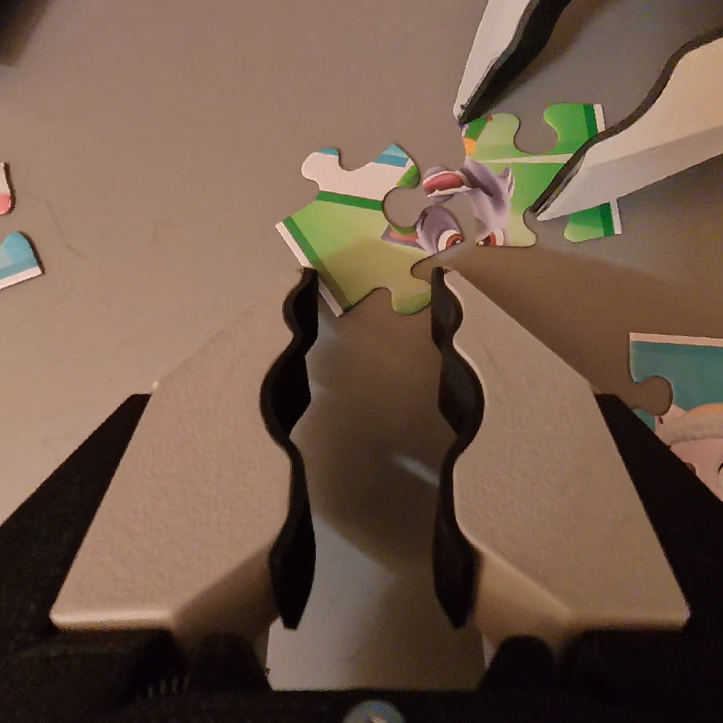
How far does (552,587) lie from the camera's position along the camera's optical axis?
6.6cm

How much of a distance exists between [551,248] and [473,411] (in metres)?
0.074

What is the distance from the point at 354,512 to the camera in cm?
15.0

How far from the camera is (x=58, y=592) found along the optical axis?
0.223ft

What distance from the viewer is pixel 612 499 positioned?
0.252 feet

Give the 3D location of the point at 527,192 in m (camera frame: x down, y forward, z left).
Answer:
(-0.046, 0.152, -0.045)

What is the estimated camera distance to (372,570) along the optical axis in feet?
0.488

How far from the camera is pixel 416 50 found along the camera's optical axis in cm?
15.6

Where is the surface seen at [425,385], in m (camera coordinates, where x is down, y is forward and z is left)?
(0.006, 0.151, -0.018)

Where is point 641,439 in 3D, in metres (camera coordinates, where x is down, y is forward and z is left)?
(0.012, 0.086, -0.043)

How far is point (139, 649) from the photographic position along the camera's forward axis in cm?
6.2

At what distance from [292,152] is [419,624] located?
127mm

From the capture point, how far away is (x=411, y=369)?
151 millimetres

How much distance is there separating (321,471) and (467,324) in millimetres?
61

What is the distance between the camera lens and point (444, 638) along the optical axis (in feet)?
0.481
